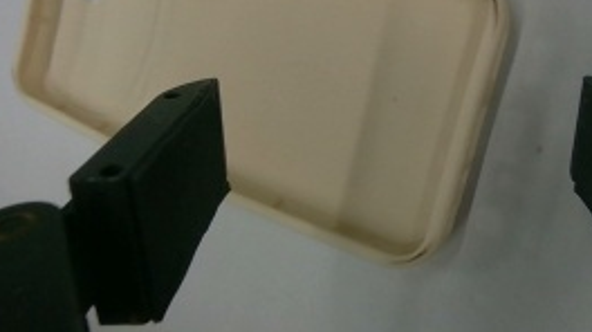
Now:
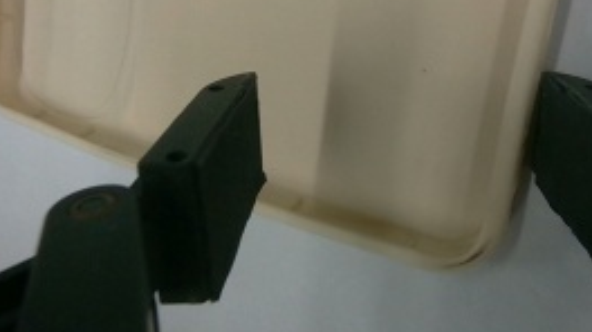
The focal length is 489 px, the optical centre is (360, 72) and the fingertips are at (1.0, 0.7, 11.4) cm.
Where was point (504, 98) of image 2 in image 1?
[454, 127]
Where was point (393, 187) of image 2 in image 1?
[359, 194]
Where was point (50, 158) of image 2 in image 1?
[64, 146]
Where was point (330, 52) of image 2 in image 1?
[316, 76]
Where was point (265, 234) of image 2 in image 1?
[248, 228]
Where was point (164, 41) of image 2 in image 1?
[179, 54]
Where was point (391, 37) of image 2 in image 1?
[367, 68]
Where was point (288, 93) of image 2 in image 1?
[278, 106]
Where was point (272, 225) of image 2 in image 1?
[256, 220]
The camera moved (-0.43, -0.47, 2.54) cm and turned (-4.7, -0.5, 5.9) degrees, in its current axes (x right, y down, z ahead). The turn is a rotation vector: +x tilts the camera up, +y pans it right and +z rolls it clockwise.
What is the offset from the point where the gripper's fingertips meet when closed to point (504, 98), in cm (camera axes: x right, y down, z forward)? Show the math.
Match in image 1: (454, 127)
Lens distortion: small
With the camera's turn undone = (454, 127) rotated by (4.7, 0.5, -5.9) degrees = (461, 77)
Disparity in x = 461 - 504 = -43 px
Pixels from centre = 461 - 360 = 101 px
Depth = (focal length * move right - pixels from centre * move ahead) / disparity = (489 * (-0.43) - 101 * 2.54) / (-43) = (-210.27 - 256.54) / (-43) = -466.81 / (-43) = 10.9 cm
Right of the camera = (x - centre x) * depth / focal length = (504 - 360) * 10.9 / 489 = 3.2 cm
Down from the camera = (y - centre y) * depth / focal length = (98 - 72) * 10.9 / 489 = 0.6 cm
From the fingertips = (right, down, depth) - fingertips = (3.2, 0.6, 10.9) - (1.0, 0.7, 11.4) = (2.2, -0.1, -0.5) cm
Is that point where the fingertips would close? maybe
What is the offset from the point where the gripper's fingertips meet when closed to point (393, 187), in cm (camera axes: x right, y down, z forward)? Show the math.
Match in image 1: (359, 194)
Lens distortion: small
With the camera's turn undone = (359, 194) rotated by (4.7, 0.5, -5.9) degrees = (374, 151)
Disparity in y = 151 - 187 = -36 px
Pixels from centre = 151 - 72 = 79 px
Depth = (focal length * move down - pixels from centre * move ahead) / disparity = (489 * (-0.47) - 79 * 2.54) / (-36) = (-229.83 - 200.66) / (-36) = -430.49 / (-36) = 12.0 cm
Right of the camera = (x - centre x) * depth / focal length = (393 - 360) * 12.0 / 489 = 0.8 cm
Down from the camera = (y - centre y) * depth / focal length = (187 - 72) * 12.0 / 489 = 2.8 cm
From the fingertips = (right, down, depth) - fingertips = (0.8, 2.8, 12.0) - (1.0, 0.7, 11.4) = (-0.2, 2.1, 0.6) cm
Is that point where the fingertips would close? no
